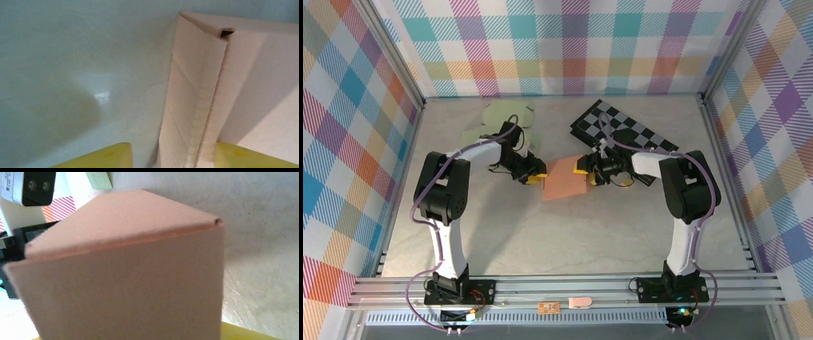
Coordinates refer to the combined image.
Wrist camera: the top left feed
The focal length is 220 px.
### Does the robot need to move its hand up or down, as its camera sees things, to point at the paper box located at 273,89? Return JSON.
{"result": "up"}

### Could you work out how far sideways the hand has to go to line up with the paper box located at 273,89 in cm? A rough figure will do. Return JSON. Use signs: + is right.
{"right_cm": 4}

